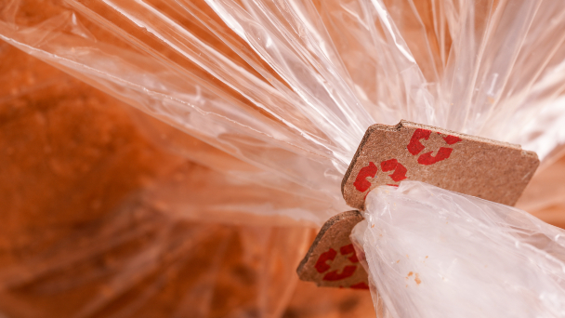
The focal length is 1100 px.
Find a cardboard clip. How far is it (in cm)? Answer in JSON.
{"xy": [420, 165], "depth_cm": 11.2}
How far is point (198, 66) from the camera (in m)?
0.118
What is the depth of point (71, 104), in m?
0.126
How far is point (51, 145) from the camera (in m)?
0.129
